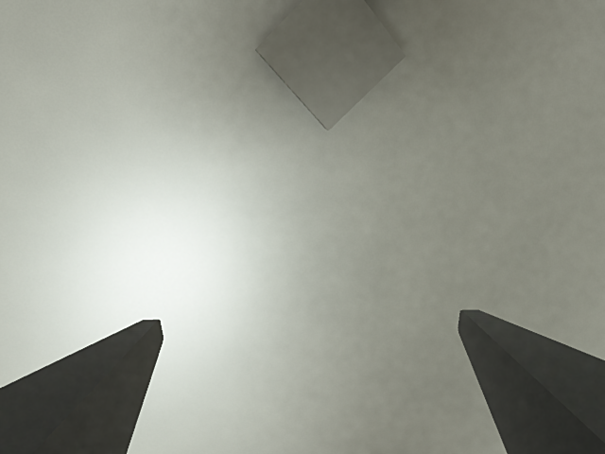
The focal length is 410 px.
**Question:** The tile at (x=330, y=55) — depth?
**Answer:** about 0.192 m

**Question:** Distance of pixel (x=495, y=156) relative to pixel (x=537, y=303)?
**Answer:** about 0.105 m

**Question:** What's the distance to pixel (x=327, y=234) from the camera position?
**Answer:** about 0.230 m

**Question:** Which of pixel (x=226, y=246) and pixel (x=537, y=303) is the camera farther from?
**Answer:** pixel (x=537, y=303)

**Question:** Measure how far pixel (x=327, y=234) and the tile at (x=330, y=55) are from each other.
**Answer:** about 0.092 m

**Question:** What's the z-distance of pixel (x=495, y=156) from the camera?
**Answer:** about 0.228 m

